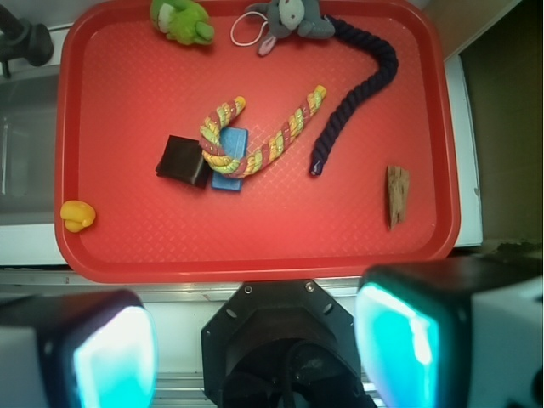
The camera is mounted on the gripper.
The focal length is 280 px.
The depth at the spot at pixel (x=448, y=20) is 0.269 m.
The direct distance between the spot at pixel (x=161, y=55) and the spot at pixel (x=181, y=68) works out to 0.027 m.
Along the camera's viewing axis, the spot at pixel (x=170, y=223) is 0.286 m out.
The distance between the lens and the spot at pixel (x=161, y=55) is 0.297 m.
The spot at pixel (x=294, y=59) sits 0.299 m from the camera.
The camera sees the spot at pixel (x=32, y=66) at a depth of 0.304 m.
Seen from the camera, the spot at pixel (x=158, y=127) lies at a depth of 0.292 m.
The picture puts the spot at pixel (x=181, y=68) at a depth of 0.297 m.
